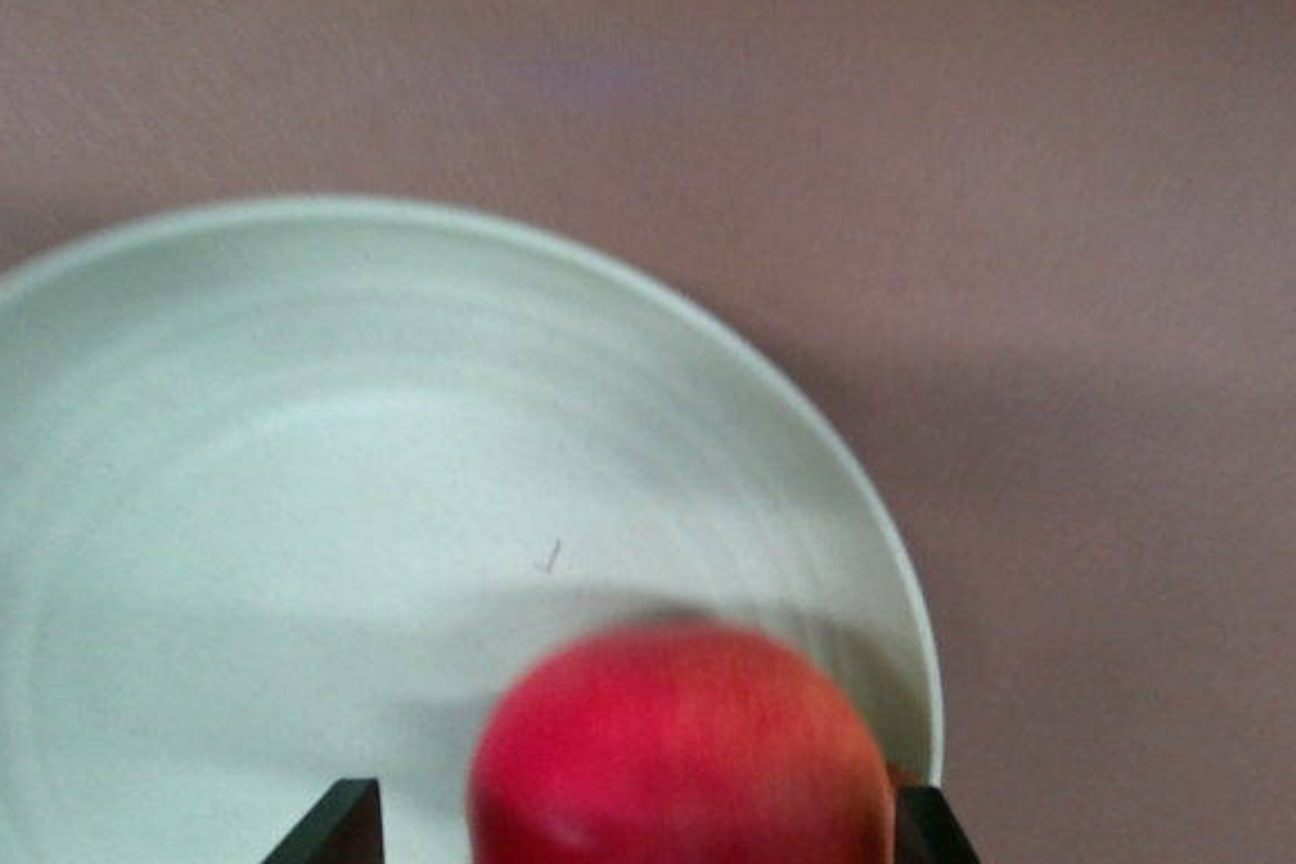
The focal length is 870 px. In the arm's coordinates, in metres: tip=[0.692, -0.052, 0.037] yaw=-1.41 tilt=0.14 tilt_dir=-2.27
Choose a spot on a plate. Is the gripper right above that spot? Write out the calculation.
Plate: at (316, 507)
Spot straight below the gripper: (645, 804)
Error right in the image: about -0.065 m
Error up in the image: about 0.052 m
Image right, in the arm's axes = (cos(yaw), sin(yaw)) = (cos(-1.41), sin(-1.41)) = (0.160, -0.987)
Image up, in the arm's axes = (-sin(yaw), cos(yaw)) = (0.987, 0.160)
Move = error right * image right + error up * image up = -0.065 * (0.160, -0.987) + 0.052 * (0.987, 0.160) = (0.041, 0.072) m
Goal = tip + move = (0.692, -0.052) + (0.041, 0.072) = (0.733, 0.020) m
Distance to move = sqrt(0.041^2 + 0.072^2) = 0.083 m
Lined up (within 0.02 m)? 0.083 >= 0.02, so no
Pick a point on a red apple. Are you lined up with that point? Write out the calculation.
Red apple: at (680, 822)
Spot straight below the gripper: (645, 804)
Error right in the image: about 0.004 m
Error up in the image: about 0.013 m, ignoring height (the point only appears below the landing spot because of the viewpoint)
Image right, in the arm's axes = (cos(yaw), sin(yaw)) = (cos(-1.41), sin(-1.41)) = (0.160, -0.987)
Image up, in the arm's axes = (-sin(yaw), cos(yaw)) = (0.987, 0.160)
Move = error right * image right + error up * image up = 0.004 * (0.160, -0.987) + 0.013 * (0.987, 0.160) = (0.013, -0.002) m
Goal = tip + move = (0.692, -0.052) + (0.013, -0.002) = (0.705, -0.054) m
Distance to move = sqrt(0.013^2 + (-0.002)^2) = 0.013 m
Lined up (within 0.02 m)? 0.013 < 0.02, so yes
